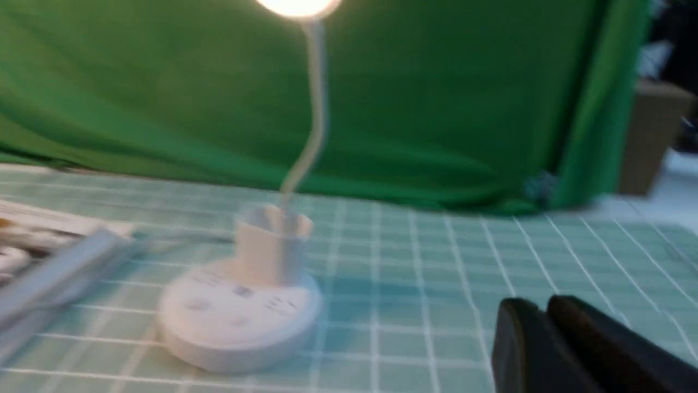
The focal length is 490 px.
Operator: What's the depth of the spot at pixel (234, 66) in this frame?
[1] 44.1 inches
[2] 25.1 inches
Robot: [2]
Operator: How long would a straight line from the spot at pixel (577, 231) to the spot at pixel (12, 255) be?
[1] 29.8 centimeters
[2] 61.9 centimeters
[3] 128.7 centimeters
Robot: [2]
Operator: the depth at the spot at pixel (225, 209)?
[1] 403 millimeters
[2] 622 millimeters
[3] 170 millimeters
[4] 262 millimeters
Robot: [2]
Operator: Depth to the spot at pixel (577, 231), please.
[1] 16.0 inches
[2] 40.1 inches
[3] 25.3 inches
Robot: [3]
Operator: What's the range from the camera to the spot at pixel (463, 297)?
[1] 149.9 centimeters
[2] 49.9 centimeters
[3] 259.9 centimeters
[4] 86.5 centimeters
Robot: [2]
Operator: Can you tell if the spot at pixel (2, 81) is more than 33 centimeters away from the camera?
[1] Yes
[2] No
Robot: [1]
